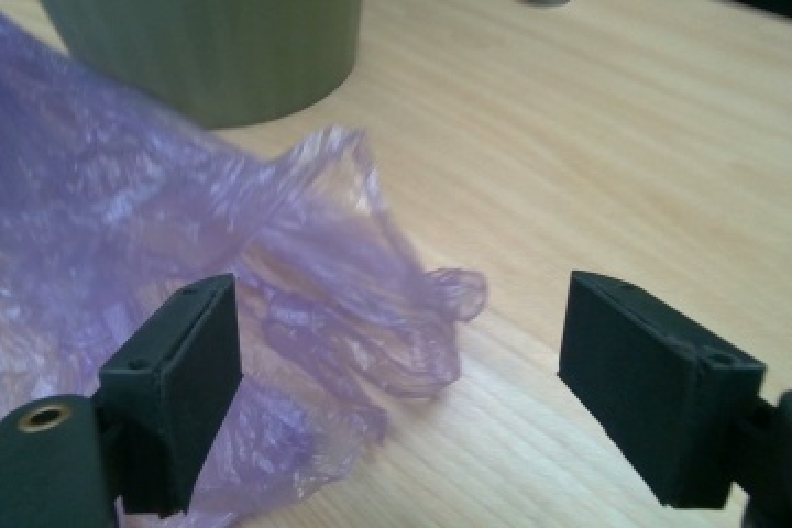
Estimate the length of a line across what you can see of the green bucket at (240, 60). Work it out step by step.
True size ≈ 13.7 cm
Edge pixels: (86, 63), (353, 63)
Size in the image = 353 − 86 = 267 px
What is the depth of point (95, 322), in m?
0.177
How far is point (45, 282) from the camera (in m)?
0.186
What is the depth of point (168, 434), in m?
0.066
